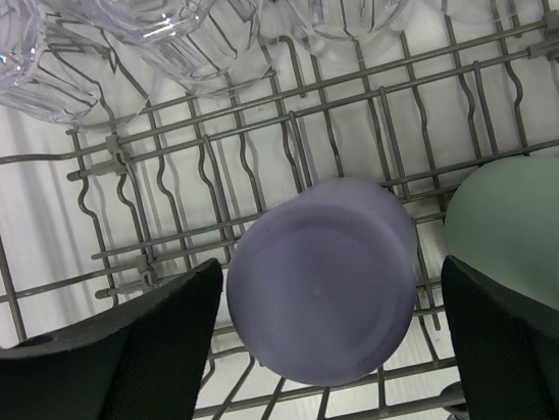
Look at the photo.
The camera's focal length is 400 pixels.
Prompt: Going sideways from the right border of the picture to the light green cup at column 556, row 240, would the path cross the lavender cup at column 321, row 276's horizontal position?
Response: No

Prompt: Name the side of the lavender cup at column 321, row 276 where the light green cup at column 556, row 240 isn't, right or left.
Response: Left

